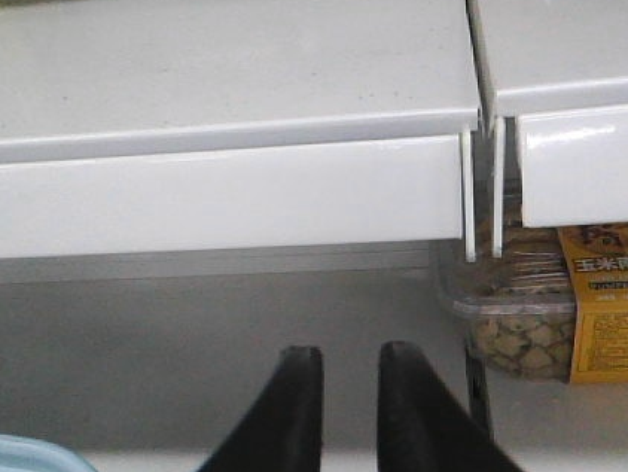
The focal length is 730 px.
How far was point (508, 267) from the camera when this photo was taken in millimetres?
479

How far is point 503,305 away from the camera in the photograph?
447 millimetres

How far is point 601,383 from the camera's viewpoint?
0.495 meters

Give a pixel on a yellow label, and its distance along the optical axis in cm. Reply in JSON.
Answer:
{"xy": [621, 307], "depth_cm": 43.3}

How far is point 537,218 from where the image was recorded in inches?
7.24

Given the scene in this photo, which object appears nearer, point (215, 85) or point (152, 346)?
point (215, 85)

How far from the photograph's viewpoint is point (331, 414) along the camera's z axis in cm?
51.6

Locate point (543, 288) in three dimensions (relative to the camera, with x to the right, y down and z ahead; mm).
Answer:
(143, 32, 454)

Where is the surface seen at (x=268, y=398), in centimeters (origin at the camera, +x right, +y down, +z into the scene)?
(-0.6, 2.1, 9.8)

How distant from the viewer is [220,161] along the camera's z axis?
0.675 ft

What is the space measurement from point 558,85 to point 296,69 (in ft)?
0.300

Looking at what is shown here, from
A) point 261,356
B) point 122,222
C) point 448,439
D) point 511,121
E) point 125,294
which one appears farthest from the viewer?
point 125,294

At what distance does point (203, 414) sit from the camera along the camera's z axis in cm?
53.7

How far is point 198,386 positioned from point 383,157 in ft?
1.314

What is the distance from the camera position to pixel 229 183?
20.8 cm

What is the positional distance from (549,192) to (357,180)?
0.167 feet

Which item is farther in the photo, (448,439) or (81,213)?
(81,213)
